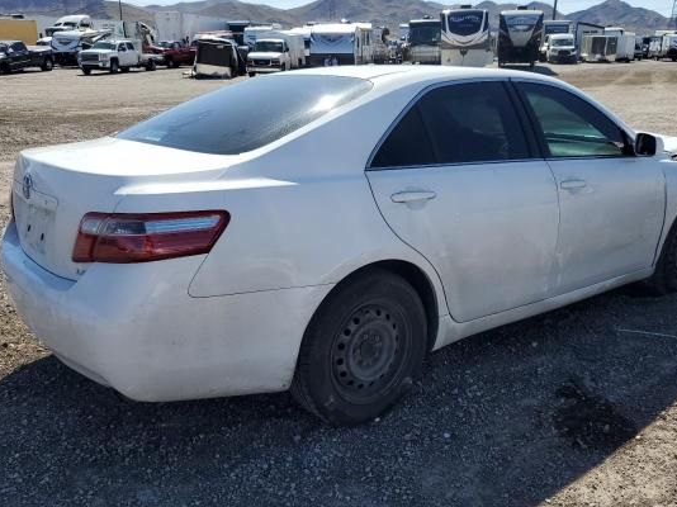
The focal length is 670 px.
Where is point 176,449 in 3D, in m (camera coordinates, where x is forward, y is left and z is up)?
(3.09, 0.74, -0.89)

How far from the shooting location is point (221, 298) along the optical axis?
105 inches

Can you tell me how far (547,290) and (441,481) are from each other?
146 centimetres

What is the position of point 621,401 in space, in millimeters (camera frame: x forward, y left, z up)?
(3489, -1491, -777)

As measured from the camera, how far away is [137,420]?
3299 mm

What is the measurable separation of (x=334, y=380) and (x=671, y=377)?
6.56 feet

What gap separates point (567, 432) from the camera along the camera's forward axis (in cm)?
321

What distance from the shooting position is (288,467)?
116 inches

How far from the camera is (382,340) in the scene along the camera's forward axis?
323 centimetres

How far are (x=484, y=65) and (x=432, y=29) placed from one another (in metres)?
3.48

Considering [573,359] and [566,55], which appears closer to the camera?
[573,359]

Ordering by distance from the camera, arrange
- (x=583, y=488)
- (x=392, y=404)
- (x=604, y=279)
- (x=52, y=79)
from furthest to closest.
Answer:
(x=52, y=79) → (x=604, y=279) → (x=392, y=404) → (x=583, y=488)

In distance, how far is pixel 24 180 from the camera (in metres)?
3.21

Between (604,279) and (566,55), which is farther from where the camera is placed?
(566,55)

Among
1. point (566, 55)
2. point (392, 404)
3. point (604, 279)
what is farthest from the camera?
point (566, 55)

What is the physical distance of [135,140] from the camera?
3.47 meters

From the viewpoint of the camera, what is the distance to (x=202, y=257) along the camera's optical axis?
8.55 ft

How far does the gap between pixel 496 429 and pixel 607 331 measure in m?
1.50

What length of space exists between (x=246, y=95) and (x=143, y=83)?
28.9m

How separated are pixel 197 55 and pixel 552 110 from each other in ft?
103

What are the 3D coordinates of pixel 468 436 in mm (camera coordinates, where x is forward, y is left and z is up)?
(3189, -621, -875)

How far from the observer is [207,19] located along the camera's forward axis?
188 feet
